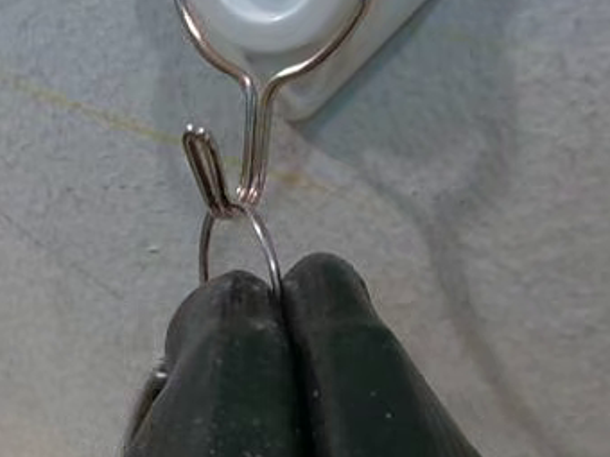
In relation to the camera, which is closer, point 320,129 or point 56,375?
point 320,129

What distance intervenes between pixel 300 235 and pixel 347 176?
1.4 cm

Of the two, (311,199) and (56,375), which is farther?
(56,375)

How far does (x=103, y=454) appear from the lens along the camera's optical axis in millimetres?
177

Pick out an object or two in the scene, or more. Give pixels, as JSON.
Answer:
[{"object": "key ring", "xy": [239, 242]}]

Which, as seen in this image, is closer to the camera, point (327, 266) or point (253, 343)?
point (253, 343)

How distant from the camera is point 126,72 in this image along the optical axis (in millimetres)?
125

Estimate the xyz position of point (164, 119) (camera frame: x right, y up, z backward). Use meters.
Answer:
(-0.024, 0.019, -0.125)

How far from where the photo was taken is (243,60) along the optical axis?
11.1cm

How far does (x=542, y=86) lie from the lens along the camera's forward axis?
95mm

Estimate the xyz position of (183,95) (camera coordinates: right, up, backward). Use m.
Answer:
(-0.020, 0.022, -0.120)

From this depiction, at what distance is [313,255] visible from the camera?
11.5 centimetres

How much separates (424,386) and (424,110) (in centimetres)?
3.8

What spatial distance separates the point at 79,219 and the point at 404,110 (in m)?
0.075

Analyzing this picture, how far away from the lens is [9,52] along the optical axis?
13.9 cm

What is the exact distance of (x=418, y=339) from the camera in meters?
0.117

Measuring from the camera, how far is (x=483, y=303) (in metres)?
0.110

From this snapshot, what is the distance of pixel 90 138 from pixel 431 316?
7.1 cm
